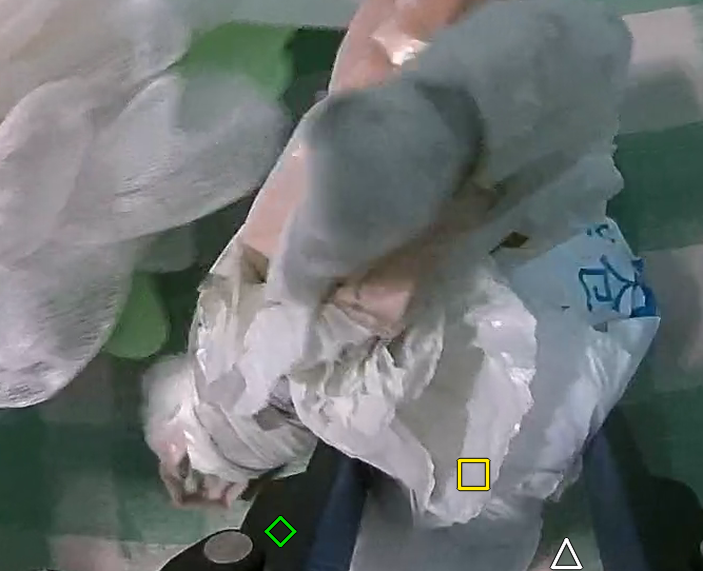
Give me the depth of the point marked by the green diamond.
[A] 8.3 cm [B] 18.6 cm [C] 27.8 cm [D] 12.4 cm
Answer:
A
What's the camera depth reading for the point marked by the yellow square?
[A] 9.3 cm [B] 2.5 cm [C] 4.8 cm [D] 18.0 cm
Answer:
A
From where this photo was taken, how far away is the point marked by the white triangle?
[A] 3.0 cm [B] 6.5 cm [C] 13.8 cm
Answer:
C
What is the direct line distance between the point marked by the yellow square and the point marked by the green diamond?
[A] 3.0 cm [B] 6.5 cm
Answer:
A
